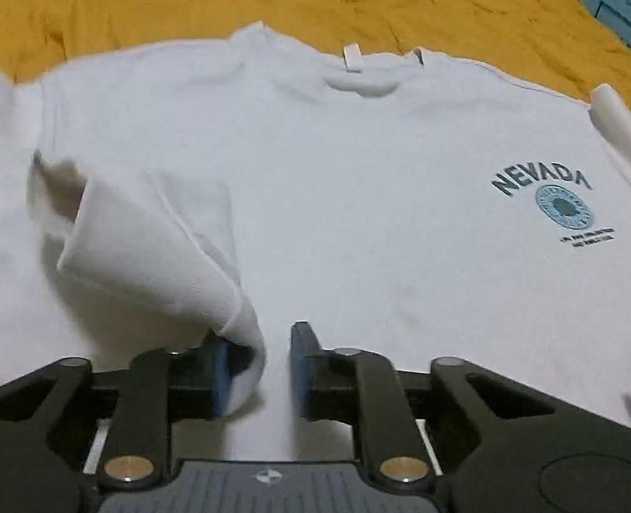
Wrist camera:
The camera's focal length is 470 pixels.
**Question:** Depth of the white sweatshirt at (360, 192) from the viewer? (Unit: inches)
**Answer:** 10.9 inches

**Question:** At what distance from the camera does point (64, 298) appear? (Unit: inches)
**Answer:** 7.0 inches

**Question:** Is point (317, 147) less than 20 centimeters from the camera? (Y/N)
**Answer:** N

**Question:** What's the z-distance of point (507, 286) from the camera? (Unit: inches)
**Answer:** 9.6 inches

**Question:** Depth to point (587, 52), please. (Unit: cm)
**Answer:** 59.2 centimeters

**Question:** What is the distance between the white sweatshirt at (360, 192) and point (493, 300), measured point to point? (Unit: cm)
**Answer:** 10.0 centimeters

